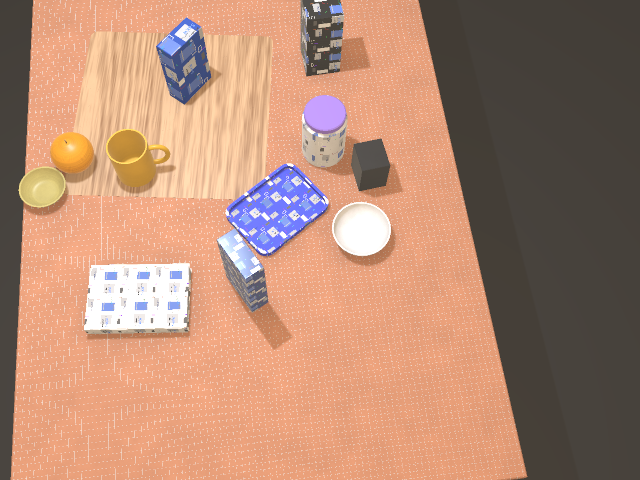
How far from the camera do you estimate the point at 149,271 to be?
1337 millimetres

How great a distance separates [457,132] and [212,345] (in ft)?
4.697

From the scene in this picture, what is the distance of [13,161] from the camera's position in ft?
7.741

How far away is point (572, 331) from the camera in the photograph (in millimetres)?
2170

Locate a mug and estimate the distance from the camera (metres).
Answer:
(131, 150), 1.450 metres

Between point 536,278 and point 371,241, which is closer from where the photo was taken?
point 371,241

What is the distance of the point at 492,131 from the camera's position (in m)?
2.450

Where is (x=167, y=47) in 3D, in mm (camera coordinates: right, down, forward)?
(-294, -371, 1378)

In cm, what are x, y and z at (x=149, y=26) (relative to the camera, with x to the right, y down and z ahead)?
(-38.2, -47.9, 160.1)

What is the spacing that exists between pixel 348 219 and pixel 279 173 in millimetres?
174

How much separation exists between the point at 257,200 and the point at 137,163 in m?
0.242

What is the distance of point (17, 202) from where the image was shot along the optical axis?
2.300m

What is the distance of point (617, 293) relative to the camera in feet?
7.292

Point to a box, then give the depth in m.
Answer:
(243,270), 1.179 m

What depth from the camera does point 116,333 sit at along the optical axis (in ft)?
4.315

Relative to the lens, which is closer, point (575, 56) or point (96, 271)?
point (96, 271)

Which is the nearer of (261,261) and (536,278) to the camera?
(261,261)

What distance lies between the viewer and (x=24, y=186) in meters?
1.412

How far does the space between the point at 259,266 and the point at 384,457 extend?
39.9 cm
